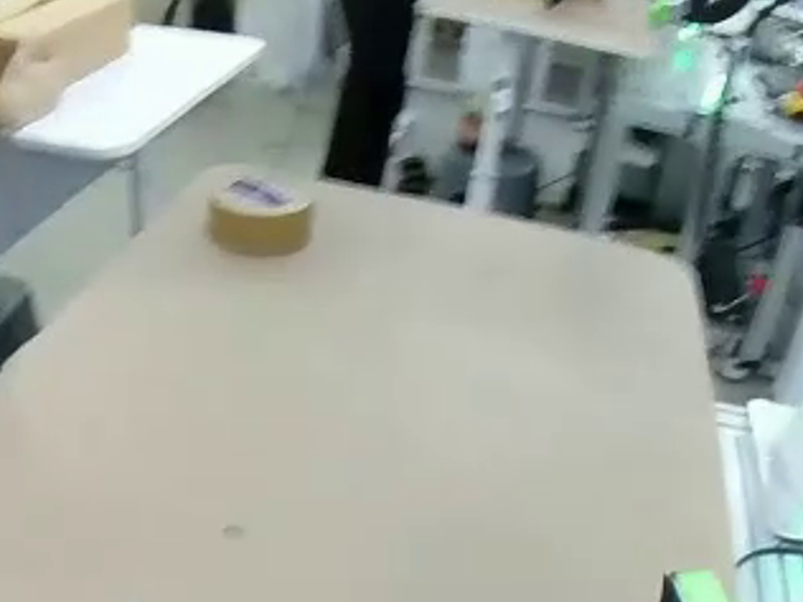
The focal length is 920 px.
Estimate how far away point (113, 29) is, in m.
1.41
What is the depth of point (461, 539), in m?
0.63
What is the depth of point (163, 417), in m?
0.70
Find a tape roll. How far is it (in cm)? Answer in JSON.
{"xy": [260, 217], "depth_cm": 88.9}
